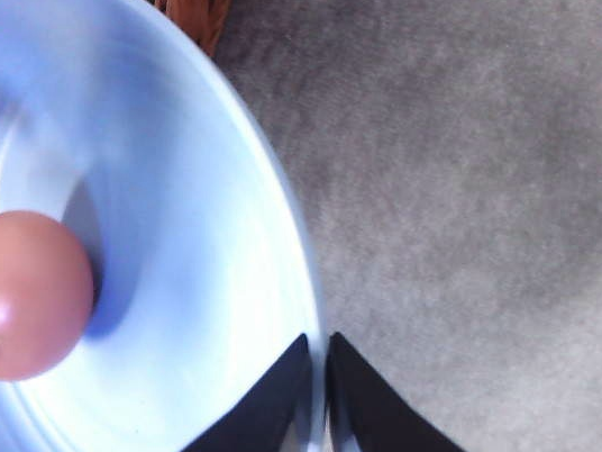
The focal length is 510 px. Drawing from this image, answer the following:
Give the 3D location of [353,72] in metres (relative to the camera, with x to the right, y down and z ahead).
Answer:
(0.025, -0.072, 0.238)

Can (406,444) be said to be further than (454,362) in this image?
No

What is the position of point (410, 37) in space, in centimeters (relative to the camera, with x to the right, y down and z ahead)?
(4.8, -8.3, 22.3)

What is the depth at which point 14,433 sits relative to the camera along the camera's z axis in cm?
19.8

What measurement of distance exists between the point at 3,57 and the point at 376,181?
0.149 m

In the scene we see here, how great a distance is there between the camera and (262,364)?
14.5cm

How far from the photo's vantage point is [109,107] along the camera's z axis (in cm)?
16.3

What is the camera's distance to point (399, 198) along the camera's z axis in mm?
227

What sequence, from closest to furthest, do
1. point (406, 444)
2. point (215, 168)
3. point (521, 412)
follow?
point (406, 444) < point (215, 168) < point (521, 412)

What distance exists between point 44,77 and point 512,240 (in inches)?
7.04

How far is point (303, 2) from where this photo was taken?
0.828 feet

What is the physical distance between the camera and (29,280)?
0.168 m

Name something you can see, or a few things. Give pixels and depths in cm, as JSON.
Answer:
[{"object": "plate", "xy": [174, 182], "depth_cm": 15.7}, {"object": "egg", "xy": [20, 294], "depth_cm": 16.6}]

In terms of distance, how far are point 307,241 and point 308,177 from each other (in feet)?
0.482

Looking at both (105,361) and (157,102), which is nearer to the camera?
(157,102)

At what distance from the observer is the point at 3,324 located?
165 mm

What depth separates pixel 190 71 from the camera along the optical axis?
0.444ft

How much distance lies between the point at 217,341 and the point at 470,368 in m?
0.113
